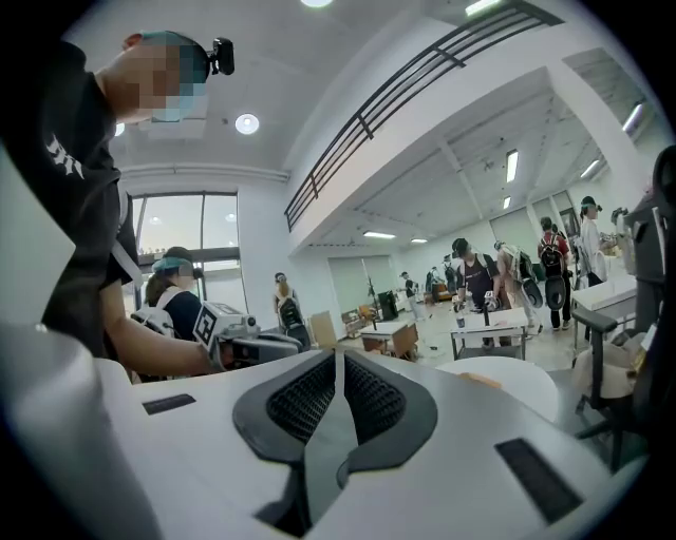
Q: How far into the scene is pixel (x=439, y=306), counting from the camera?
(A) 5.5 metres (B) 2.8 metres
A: (A) 5.5 metres
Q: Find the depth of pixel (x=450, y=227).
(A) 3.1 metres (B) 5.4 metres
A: (B) 5.4 metres
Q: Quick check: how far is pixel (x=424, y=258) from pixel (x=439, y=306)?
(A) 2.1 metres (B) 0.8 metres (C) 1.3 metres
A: (A) 2.1 metres
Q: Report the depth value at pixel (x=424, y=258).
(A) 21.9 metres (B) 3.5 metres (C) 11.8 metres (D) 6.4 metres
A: (D) 6.4 metres
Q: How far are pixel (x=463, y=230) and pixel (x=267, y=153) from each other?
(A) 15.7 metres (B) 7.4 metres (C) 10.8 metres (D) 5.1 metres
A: (B) 7.4 metres
